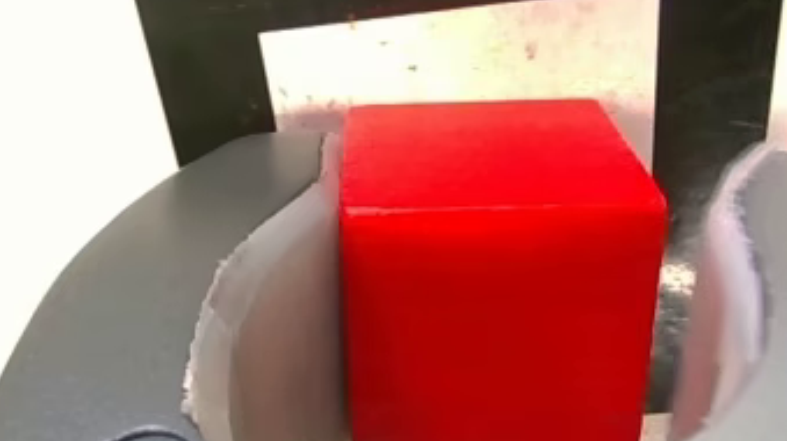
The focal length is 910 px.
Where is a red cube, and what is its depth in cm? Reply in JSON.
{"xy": [502, 223], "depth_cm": 10.7}
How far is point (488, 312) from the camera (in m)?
0.11
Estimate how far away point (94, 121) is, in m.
0.15
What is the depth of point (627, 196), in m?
0.11
